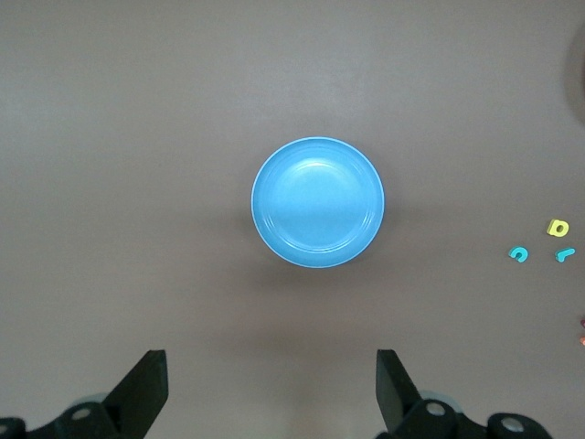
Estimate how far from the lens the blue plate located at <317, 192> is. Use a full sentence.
Seen from the camera, the blue plate located at <317, 192> lies at a depth of 542 millimeters.
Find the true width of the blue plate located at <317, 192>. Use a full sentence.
The real-world width of the blue plate located at <317, 192> is close to 196 millimeters.
